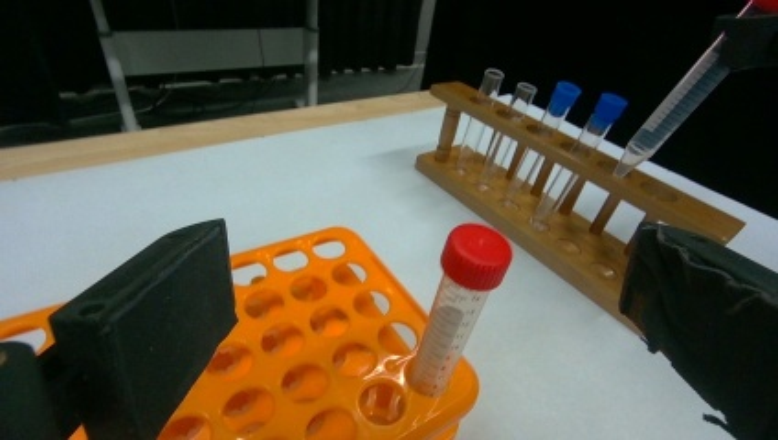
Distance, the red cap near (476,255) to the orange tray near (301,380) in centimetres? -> 9.5 cm.
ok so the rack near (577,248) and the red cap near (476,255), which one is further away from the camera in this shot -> The rack.
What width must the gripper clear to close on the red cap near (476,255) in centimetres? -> 2.0 cm.
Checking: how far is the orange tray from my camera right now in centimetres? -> 16.4 cm.
